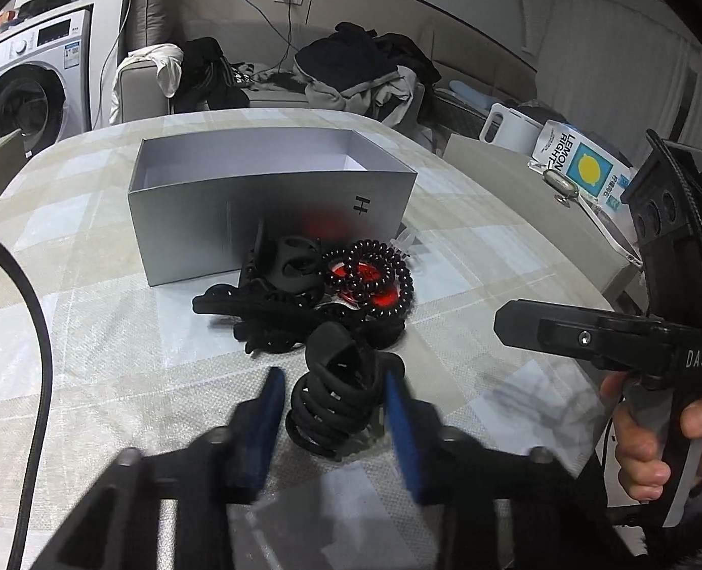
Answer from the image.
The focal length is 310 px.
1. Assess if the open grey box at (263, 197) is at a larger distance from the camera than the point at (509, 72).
no
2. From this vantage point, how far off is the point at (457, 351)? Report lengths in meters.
I'd estimate 0.182m.
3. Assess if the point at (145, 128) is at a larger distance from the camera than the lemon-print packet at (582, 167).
no
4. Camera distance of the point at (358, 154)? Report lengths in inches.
10.3in, roughly.
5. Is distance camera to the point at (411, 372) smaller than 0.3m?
yes
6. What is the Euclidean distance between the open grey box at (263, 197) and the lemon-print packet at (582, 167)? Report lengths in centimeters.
~67.6cm
